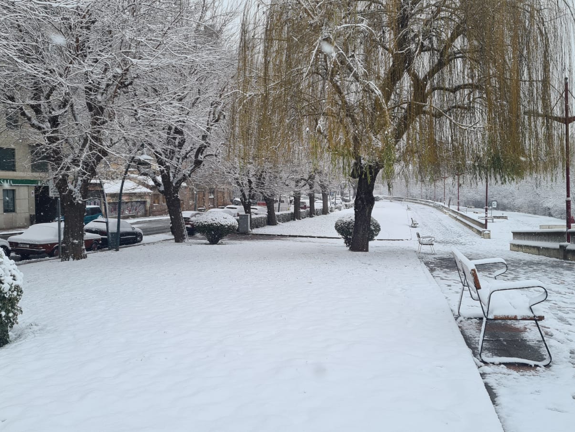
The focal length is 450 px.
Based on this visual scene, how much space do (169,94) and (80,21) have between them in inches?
109

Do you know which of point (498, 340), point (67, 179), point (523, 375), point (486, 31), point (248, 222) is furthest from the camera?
point (248, 222)

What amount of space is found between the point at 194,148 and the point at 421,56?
10079 millimetres

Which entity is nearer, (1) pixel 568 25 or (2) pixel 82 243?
(1) pixel 568 25

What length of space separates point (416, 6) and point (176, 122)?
696cm

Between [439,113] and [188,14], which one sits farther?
[188,14]

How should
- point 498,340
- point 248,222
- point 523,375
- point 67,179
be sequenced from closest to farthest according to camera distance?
point 523,375, point 498,340, point 67,179, point 248,222

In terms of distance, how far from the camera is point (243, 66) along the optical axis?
10186 mm

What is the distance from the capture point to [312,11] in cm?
952

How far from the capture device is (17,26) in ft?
32.4

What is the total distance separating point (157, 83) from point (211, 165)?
32.4 ft

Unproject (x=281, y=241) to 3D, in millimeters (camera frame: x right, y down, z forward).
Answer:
(-286, 1215, 21190)

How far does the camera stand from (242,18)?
10.2m

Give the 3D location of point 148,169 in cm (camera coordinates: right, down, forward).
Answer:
(-561, -187, 1797)

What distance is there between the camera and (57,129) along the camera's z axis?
36.2 feet

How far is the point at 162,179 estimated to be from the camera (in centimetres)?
1849

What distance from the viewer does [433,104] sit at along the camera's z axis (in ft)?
31.5

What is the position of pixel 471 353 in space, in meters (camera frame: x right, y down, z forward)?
(1.83, 1.37, 4.42)

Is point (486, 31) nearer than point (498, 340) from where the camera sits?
No

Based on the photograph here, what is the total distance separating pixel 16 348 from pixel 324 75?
24.3 ft

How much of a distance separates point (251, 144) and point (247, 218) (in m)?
16.1

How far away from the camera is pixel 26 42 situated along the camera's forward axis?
9637 mm

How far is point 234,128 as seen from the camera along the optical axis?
36.1 feet
